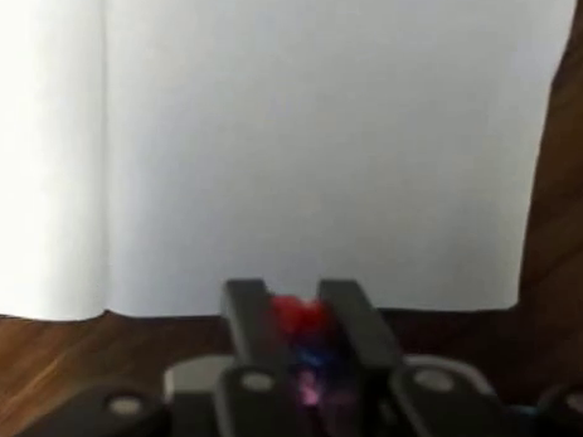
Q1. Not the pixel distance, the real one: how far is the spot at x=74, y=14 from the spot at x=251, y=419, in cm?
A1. 14.9 centimetres

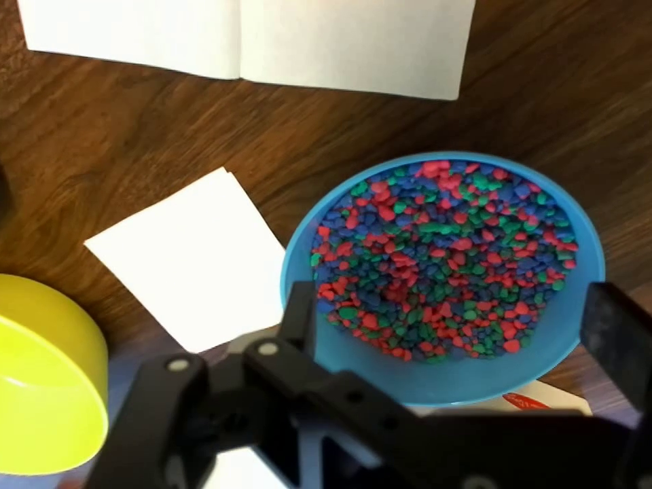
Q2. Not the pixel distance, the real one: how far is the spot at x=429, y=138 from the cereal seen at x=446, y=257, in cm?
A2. 7.2 centimetres

